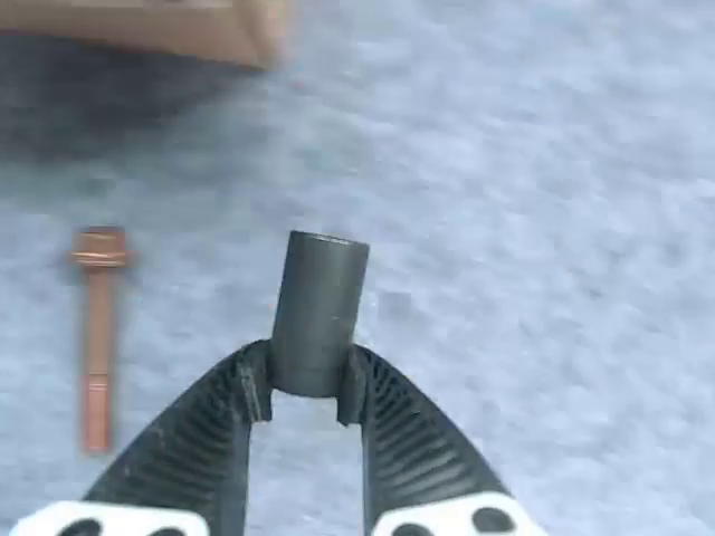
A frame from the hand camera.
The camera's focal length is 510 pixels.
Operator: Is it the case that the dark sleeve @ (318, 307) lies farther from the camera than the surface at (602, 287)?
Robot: no
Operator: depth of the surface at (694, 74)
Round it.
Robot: approx. 16 centimetres
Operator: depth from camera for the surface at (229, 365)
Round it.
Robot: approx. 11 centimetres
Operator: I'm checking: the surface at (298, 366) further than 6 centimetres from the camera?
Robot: yes
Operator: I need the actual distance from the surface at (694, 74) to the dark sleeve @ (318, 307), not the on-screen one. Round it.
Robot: approx. 14 centimetres
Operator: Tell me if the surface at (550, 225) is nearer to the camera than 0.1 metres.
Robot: no
